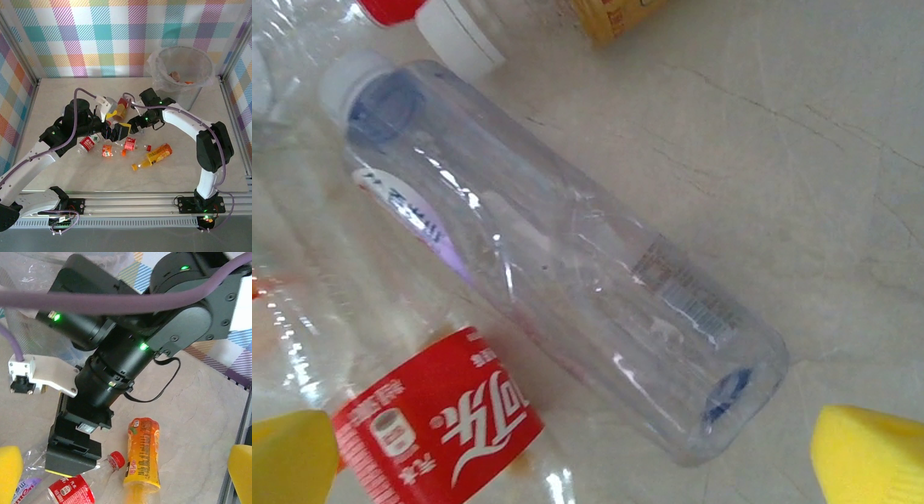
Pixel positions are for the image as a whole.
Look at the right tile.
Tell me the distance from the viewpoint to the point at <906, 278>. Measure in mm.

169mm

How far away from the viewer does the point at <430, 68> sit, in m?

0.167m

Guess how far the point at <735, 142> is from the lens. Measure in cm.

17.9cm

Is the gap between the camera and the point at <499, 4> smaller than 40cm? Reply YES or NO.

YES

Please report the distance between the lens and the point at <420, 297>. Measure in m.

0.207m

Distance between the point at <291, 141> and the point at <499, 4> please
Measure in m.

0.133m

